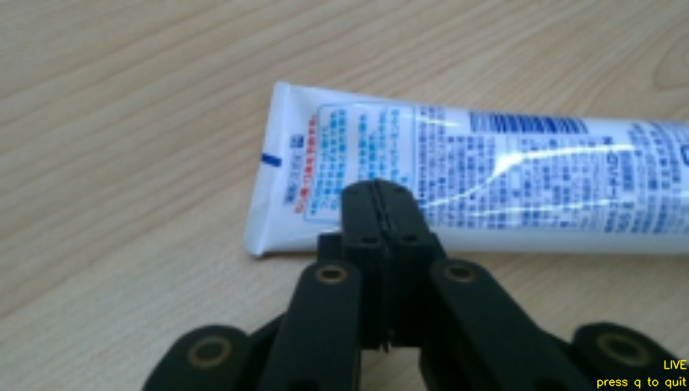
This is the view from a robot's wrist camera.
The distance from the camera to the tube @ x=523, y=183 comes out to 116 mm.
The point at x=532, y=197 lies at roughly 116 mm from the camera.
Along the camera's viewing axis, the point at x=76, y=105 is 135 mm out.
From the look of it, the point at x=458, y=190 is 119 mm from the camera.
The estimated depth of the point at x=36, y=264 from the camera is 114 mm.
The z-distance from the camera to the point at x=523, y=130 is 121 mm.
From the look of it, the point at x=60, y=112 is 134 mm from the camera.
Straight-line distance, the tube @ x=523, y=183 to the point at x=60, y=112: 159 mm.
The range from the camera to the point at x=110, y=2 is 154 mm.
